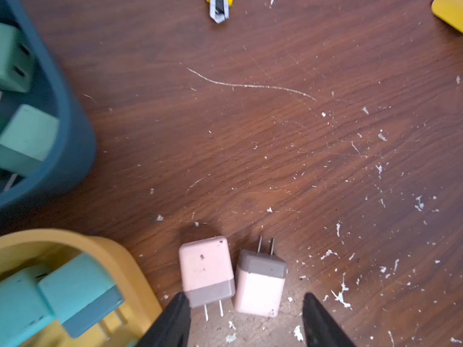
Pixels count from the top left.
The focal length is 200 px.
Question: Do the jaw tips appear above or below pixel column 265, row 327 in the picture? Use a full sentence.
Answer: The jaw tips appear above pixel column 265, row 327 in the picture.

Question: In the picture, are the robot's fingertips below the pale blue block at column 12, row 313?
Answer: No.

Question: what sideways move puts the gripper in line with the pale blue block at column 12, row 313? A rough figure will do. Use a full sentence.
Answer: Relative to the jaws, the side-to-side position of the pale blue block at column 12, row 313 is 6 inches to the left.

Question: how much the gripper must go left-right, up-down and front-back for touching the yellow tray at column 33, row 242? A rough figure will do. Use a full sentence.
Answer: To touch the yellow tray at column 33, row 242, the robot must shift its gripper 5 inches to the left, 0 inches up and 1 inch forward.

